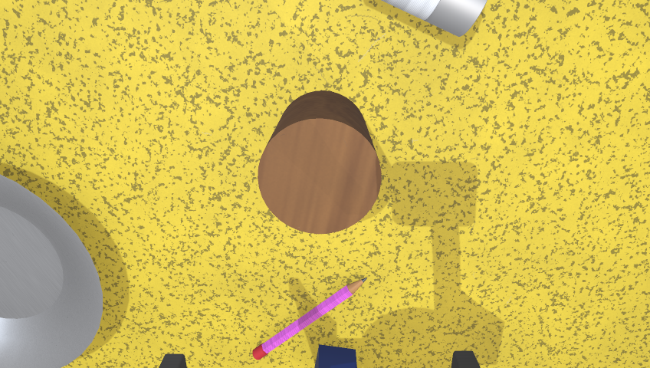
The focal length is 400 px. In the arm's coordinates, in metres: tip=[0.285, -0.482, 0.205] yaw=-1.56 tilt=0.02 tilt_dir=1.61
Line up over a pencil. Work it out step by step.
Pencil: at (306, 319)
Spot straight below the gripper: (324, 209)
Offset right in the picture ≈ -0.011 m
Offset up in the picture ≈ -0.072 m
Picture right, in the arm's axes = (cos(yaw), sin(yaw)) = (cos(-1.56), sin(-1.56)) = (0.011, -1.000)
Picture up, in the arm's axes = (-sin(yaw), cos(yaw)) = (1.000, 0.011)
Move = offset right × picture right + offset up × picture up = -0.011 × (0.011, -1.000) + (-0.072) × (1.000, 0.011) = (-0.072, 0.010) m
New position = tip + move = (0.285, -0.482) + (-0.072, 0.010) = (0.213, -0.472) m
Distance to move = √((-0.072)² + 0.010²) = 0.073 m
Lined up already (within 0.02 m)? 0.073 ≥ 0.02, so no
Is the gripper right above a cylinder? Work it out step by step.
Cylinder: at (320, 165)
Spot straight below the gripper: (324, 209)
Offset right in the picture ≈ 0.001 m
Offset up in the picture ≈ 0.050 m
Picture right, in the arm's axes = (cos(yaw), sin(yaw)) = (cos(-1.56), sin(-1.56)) = (0.011, -1.000)
Picture up, in the arm's axes = (-sin(yaw), cos(yaw)) = (1.000, 0.011)
Move = offset right × picture right + offset up × picture up = 0.001 × (0.011, -1.000) + 0.050 × (1.000, 0.011) = (0.050, 0.000) m
New position = tip + move = (0.285, -0.482) + (0.050, 0.000) = (0.335, -0.482) m
Distance to move = √(0.050² + 0.000²) = 0.050 m
Lined up (within 0.02 m)? 0.050 ≥ 0.02, so no
